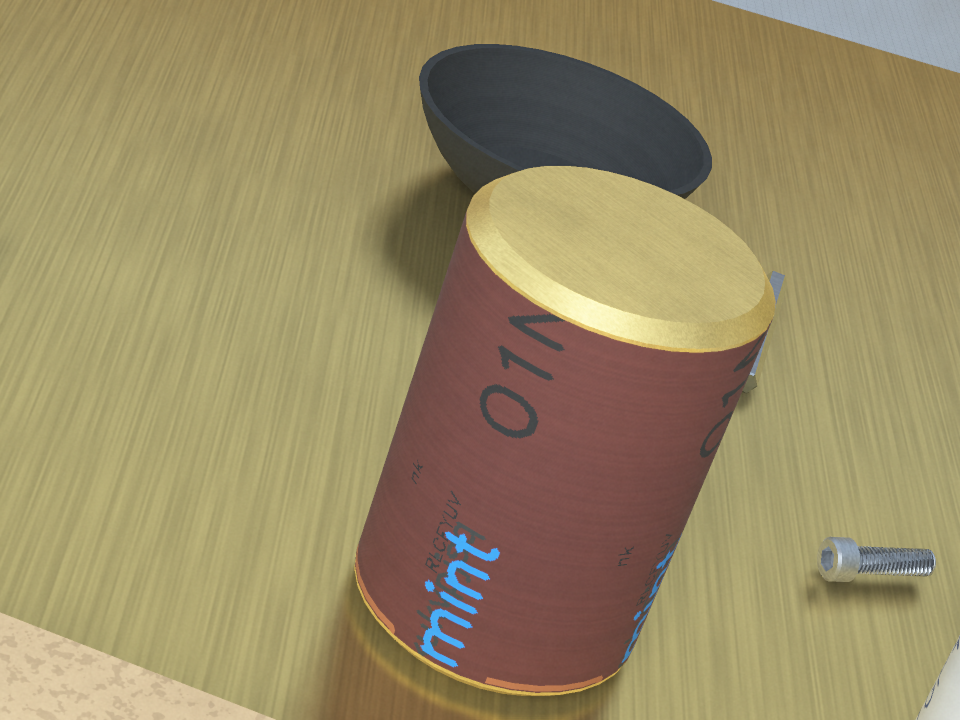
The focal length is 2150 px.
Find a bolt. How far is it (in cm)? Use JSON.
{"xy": [870, 560], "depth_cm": 59.8}
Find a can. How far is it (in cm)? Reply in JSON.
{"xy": [558, 427], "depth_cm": 47.4}
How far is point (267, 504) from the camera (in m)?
0.555
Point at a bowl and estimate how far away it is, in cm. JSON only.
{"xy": [553, 119], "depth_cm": 77.2}
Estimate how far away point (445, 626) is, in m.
0.507
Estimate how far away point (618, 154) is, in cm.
76.5
